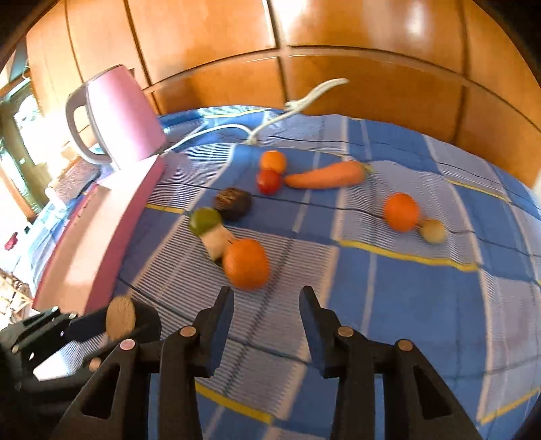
If I'm looking into the lens and want the orange at pixel (245, 263) moved next to the carrot, do I move it to my left or right?
=> left
With depth measured from the camera, does `depth(the orange at pixel (245, 263)) < depth(the red tomato at pixel (269, 180))` hold?
=> yes
Sweeping across the picture rightward, which of the carrot or the orange at pixel (245, 263) gets touched last?
=> the carrot
Suppose a leash fixed at the camera lets a toy go as far as the orange at pixel (245, 263) at most. Could the toy get to the red tomato at pixel (269, 180)?
=> no
Counting pixel rows from the top of the image, which of the red tomato at pixel (269, 180) or the orange at pixel (245, 263) has the higher row index?
=> the orange
